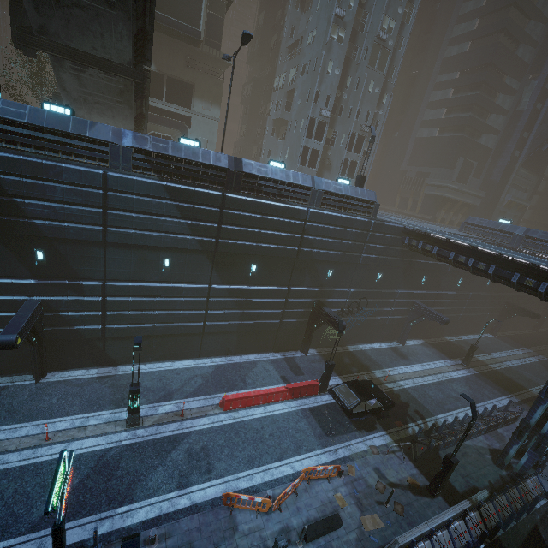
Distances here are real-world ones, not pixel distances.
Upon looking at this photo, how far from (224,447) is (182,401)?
3854 mm

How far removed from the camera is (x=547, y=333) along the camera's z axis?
4250 centimetres

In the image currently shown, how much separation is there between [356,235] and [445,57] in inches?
1784

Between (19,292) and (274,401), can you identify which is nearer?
(19,292)

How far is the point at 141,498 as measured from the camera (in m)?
11.3

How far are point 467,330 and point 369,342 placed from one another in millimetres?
16506

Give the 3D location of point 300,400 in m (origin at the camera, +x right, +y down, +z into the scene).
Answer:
(1.75, 8.48, 18.39)

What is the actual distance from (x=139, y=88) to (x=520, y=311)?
150 ft

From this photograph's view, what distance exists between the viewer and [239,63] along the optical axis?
67.2m

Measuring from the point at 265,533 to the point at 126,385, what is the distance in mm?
10779

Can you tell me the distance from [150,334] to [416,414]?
62.9 feet

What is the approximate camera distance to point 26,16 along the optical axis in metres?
12.9

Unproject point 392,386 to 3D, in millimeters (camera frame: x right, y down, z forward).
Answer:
(9461, 8983, 21859)

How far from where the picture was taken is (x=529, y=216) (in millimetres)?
58844

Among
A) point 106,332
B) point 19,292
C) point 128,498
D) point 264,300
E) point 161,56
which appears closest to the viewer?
point 128,498

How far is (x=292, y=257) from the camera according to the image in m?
19.8

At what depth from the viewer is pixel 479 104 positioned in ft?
134

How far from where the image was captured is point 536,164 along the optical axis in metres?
46.2

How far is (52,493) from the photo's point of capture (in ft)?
18.0

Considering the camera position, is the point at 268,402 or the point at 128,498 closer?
the point at 128,498

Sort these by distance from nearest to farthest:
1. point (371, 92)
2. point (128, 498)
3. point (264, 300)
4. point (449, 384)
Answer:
1. point (128, 498)
2. point (264, 300)
3. point (449, 384)
4. point (371, 92)

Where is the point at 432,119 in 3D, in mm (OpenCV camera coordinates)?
(26792, -26070, 46219)

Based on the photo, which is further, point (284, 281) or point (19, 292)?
point (284, 281)
